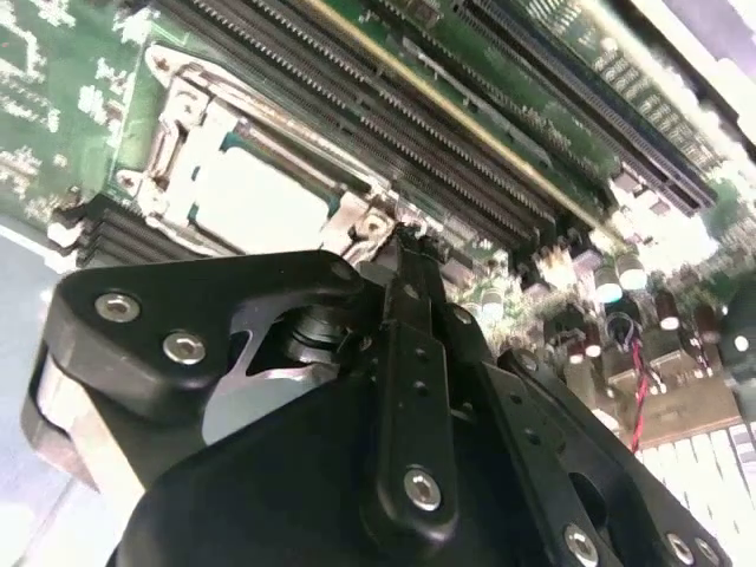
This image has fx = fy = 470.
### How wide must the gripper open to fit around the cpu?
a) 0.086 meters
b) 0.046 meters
b

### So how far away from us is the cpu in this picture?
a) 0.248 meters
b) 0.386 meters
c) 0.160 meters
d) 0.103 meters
c

